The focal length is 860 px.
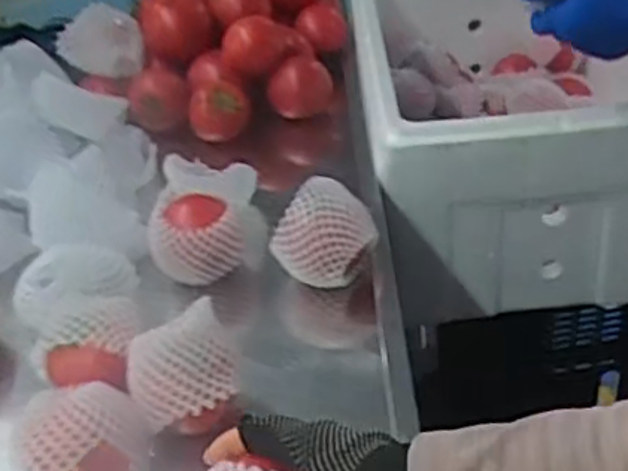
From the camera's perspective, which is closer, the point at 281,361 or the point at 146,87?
the point at 281,361

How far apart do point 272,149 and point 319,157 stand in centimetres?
5.7

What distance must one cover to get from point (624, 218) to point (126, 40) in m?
0.614

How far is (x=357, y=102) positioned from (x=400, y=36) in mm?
377

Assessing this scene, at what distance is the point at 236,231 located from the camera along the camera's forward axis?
2.517 ft

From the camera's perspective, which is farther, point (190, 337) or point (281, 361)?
point (281, 361)

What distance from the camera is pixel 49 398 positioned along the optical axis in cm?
59.9

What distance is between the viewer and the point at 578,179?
88.0 centimetres

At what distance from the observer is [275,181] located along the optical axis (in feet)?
3.485

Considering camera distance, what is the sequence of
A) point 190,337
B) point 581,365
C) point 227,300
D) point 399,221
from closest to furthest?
point 190,337 → point 227,300 → point 399,221 → point 581,365

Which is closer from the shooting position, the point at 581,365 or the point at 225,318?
the point at 225,318

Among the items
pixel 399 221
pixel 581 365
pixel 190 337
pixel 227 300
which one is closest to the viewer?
pixel 190 337

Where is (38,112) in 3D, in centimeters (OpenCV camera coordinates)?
(-28.8, -12.9, 90.3)

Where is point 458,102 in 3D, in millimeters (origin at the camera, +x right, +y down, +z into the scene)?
(204, -188, 1208)

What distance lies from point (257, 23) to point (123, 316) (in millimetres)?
423

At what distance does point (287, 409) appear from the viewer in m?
0.826

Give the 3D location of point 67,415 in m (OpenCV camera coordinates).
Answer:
(-0.167, 0.122, 0.586)

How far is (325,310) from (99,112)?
33.1cm

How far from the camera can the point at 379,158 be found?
86.2 cm

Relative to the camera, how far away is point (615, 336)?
1159mm

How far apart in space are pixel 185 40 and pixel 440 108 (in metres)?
0.369

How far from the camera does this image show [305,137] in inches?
39.02

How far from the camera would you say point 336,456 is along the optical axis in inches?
19.31
